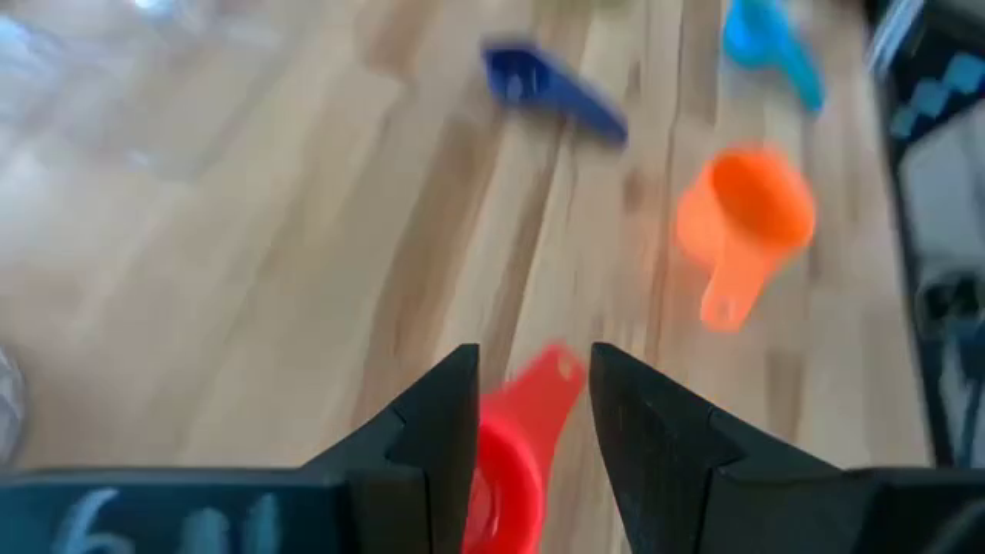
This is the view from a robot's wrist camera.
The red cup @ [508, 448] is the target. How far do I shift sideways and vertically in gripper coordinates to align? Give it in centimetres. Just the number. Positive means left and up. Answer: [+0.4, -10.3]
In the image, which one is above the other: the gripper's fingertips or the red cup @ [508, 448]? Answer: the gripper's fingertips
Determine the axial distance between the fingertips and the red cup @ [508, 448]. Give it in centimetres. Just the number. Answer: 10.3
